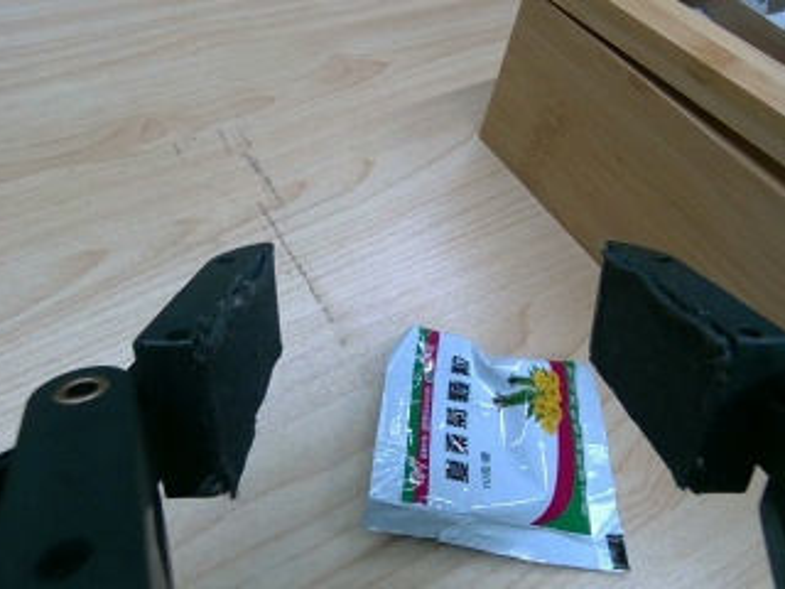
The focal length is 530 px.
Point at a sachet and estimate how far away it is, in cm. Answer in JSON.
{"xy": [496, 452], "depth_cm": 16.4}
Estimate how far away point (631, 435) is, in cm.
18.6
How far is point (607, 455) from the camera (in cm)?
17.5
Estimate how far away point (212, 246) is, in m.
0.207
